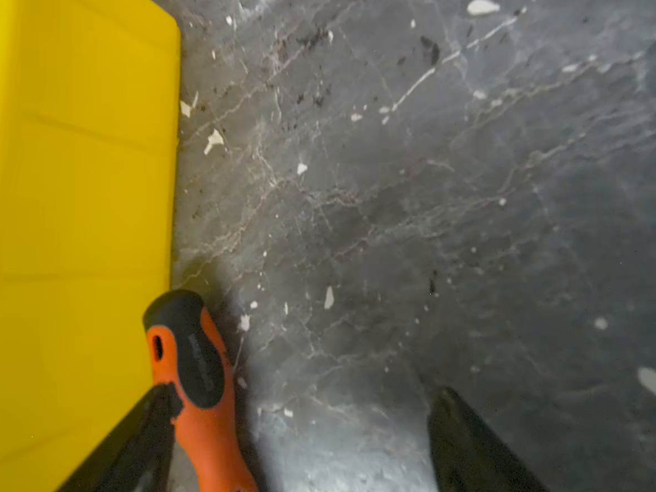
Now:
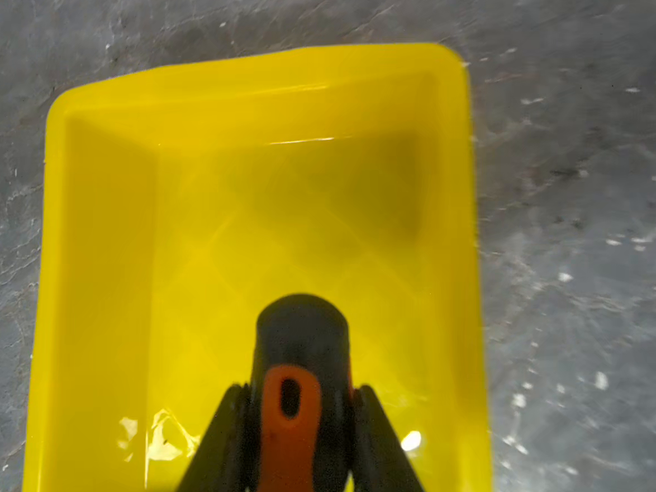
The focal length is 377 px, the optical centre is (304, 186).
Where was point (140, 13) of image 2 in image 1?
out of view
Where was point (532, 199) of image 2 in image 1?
[277, 78]
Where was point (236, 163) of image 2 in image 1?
hidden
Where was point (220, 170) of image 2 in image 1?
hidden
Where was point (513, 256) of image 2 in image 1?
[253, 149]
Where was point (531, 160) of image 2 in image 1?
[280, 32]
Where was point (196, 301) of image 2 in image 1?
hidden
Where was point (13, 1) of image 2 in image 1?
out of view
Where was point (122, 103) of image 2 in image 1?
out of view
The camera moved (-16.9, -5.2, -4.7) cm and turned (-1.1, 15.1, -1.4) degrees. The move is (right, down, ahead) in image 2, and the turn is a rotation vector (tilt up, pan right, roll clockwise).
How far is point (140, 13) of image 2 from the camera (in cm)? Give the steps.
In image 1: out of view, so can't triangulate
Depth ≈ 26.2 cm
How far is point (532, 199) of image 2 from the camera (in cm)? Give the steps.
In image 1: (277, 78)
Lens distortion: small, but non-square pixels can throw off triangulation
Depth ≈ 19.5 cm
